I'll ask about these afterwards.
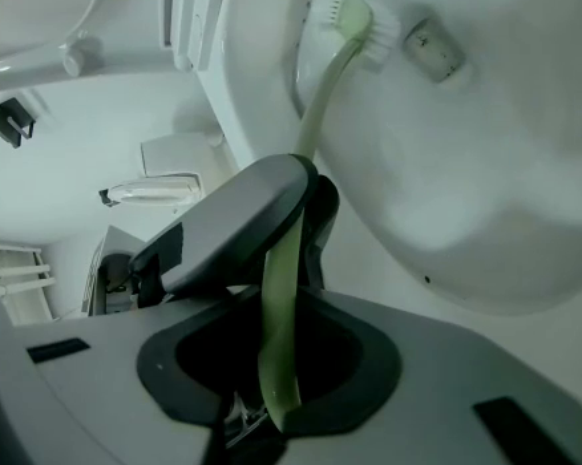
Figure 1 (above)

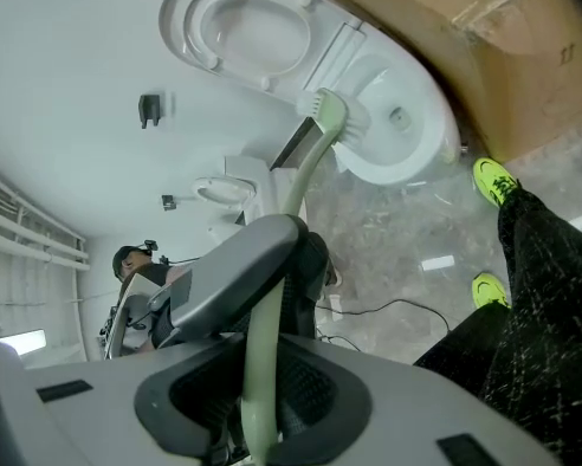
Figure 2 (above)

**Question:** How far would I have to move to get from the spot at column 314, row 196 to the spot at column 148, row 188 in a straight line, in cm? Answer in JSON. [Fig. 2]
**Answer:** {"answer_cm": 166.2}

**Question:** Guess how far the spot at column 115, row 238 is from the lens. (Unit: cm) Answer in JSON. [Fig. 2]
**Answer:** {"answer_cm": 215.0}

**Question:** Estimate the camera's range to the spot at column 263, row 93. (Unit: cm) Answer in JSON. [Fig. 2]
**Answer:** {"answer_cm": 98.0}

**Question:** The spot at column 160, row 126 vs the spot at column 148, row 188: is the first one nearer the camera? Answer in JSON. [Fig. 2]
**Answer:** {"answer": true}

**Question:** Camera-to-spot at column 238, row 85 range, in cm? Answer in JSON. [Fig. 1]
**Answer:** {"answer_cm": 18.9}

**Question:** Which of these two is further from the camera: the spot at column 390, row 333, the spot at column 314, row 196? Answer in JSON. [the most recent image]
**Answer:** {"answer": "spot at column 314, row 196"}

